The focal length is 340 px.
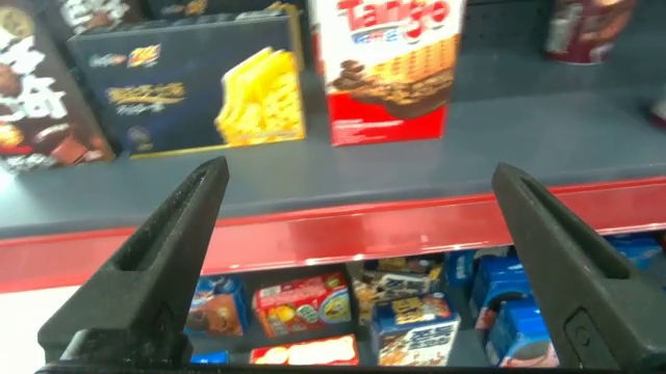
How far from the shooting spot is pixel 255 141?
0.30 metres

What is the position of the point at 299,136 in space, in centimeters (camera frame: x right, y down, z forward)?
(-2.8, -4.8, 30.2)

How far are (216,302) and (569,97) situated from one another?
0.55 m

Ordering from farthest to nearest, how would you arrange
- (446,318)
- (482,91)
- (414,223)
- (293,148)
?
(446,318) > (482,91) > (293,148) > (414,223)

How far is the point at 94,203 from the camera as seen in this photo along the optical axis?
26.1 cm

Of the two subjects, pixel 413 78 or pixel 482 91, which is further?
pixel 482 91

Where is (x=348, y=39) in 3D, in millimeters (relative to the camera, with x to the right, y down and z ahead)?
(12, -106, 238)

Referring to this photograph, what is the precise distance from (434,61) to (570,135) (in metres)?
0.14

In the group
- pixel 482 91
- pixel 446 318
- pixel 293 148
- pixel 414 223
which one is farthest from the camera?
pixel 446 318

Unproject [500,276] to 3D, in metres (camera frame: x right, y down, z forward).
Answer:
(0.259, 0.133, 0.519)

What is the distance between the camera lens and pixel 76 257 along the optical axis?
250 mm

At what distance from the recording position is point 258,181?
0.27m

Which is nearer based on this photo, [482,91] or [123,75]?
[123,75]

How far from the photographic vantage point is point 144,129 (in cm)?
29.5

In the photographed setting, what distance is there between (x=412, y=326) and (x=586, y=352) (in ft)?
1.27

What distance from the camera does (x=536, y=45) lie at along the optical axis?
1.514 ft

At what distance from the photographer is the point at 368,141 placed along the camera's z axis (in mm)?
290

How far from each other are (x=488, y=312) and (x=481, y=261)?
81 millimetres

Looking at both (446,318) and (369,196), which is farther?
(446,318)

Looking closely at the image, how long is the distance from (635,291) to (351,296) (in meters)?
0.53

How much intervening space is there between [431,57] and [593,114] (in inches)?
7.09

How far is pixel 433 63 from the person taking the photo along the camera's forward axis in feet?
0.82

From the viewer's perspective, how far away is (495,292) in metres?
0.52
